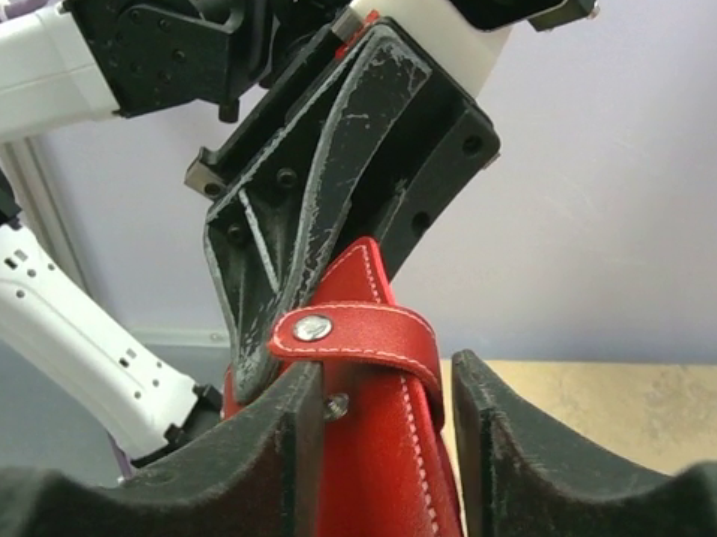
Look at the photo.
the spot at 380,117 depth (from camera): 19.0 cm
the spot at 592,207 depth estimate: 64.8 cm
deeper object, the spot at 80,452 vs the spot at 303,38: The spot at 80,452
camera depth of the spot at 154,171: 69.6 cm
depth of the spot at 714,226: 63.9 cm
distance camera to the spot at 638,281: 68.8 cm
